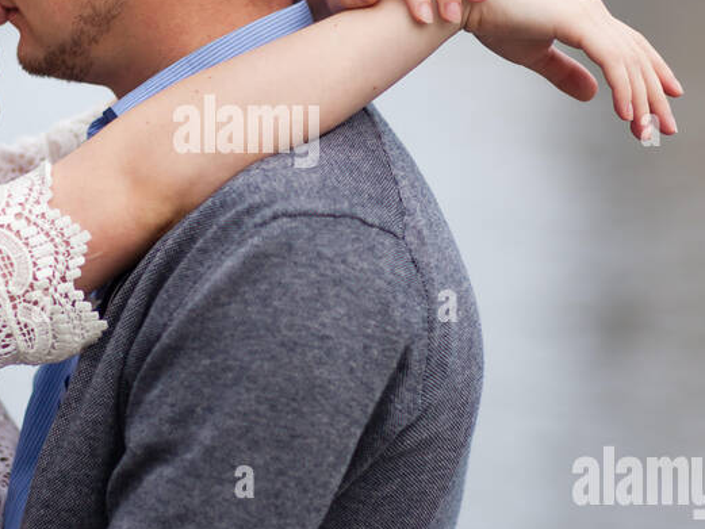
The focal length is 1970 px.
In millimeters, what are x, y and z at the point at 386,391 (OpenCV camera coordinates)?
(33, 124, 1930)

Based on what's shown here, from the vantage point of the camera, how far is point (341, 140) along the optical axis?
2.03 m

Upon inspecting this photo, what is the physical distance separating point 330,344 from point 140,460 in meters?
0.21

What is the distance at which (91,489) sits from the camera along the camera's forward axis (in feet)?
6.43

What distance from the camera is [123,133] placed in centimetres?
204

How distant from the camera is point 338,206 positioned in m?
1.90

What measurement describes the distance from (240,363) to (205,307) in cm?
6

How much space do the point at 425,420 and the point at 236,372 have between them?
0.24 metres

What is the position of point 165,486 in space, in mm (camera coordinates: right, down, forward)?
(-172, 204, 1815)

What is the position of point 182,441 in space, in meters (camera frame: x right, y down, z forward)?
(-0.16, 0.16, 1.83)

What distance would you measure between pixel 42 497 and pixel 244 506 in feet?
0.86

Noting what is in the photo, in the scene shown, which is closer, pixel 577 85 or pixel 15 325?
pixel 15 325

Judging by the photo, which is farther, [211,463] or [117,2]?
[117,2]

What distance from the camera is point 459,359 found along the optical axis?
199 centimetres

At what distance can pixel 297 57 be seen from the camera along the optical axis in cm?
206

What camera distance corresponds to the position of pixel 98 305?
210 cm

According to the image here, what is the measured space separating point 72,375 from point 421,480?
0.38 metres

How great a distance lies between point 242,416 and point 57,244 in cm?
28

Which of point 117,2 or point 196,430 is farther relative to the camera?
point 117,2

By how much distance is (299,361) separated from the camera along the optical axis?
6.00 ft

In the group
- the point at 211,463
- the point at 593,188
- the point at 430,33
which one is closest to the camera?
the point at 211,463

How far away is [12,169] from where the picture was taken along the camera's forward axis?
9.17ft

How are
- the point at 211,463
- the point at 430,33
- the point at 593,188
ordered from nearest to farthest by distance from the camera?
the point at 211,463, the point at 430,33, the point at 593,188
